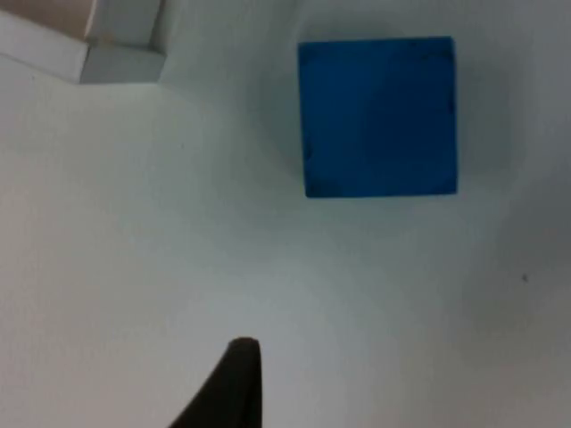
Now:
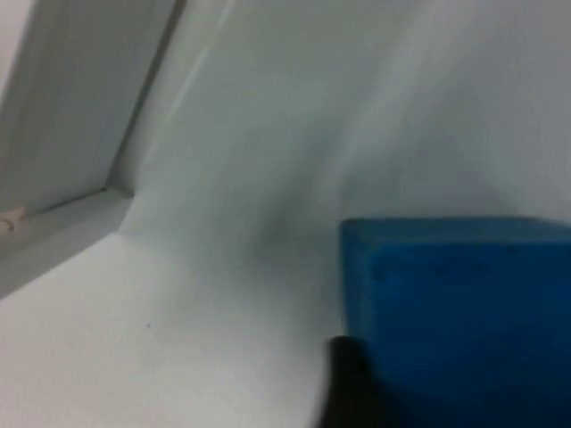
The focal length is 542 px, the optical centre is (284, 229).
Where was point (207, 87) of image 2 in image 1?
out of view
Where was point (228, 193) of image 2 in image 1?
[232, 56]
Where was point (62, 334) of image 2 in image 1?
[131, 159]
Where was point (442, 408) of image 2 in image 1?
[355, 141]
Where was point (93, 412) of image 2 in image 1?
[154, 209]
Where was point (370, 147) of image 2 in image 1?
[324, 18]
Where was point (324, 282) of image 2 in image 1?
[299, 113]
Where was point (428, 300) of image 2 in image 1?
[344, 80]
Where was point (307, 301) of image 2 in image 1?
[288, 128]
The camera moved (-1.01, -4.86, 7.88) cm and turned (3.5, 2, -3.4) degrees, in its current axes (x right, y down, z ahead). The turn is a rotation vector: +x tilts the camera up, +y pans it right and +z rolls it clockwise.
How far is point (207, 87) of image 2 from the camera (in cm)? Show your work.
Match in image 1: out of view, so can't triangulate
Depth ≈ 14.4 cm
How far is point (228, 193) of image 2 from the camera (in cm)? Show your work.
Match in image 1: (232, 56)
Lens distortion: small
With the camera's turn undone = (232, 56) rotated by (-3.5, -2, 3.4) degrees = (223, 88)
Shift in y = 88 − 193 = -105 px
Pixels from centre = 88 − 229 = -141 px
Depth = (focal length × move down − pixels from centre × move ahead) ÷ shift = (542 × (-4.86) − (-141) × 7.88) ÷ (-105) = (-2634.12 − (-1111.08)) ÷ (-105) = -1523.04 ÷ (-105) = 14.5 cm
